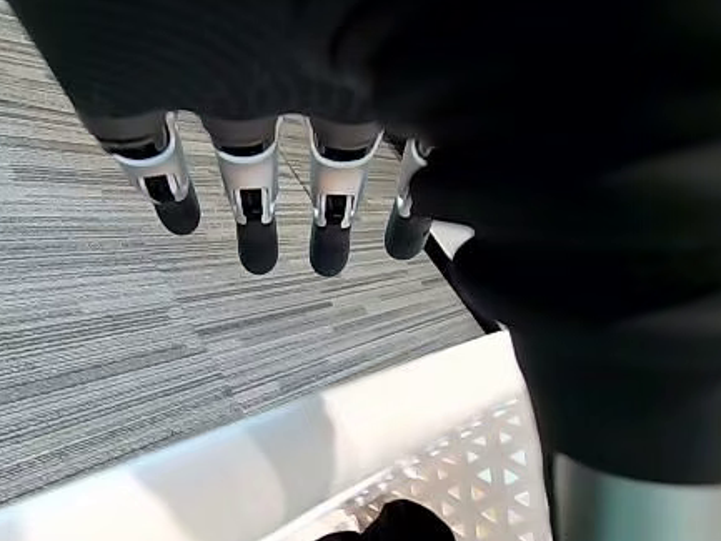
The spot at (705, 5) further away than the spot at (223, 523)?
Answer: nope
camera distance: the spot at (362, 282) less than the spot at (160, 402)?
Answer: nope
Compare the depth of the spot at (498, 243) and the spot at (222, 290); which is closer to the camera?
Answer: the spot at (498, 243)
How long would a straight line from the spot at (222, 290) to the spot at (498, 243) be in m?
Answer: 0.808 m
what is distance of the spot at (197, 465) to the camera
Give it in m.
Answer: 0.117 m
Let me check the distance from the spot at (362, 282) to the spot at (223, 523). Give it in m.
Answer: 1.016 m
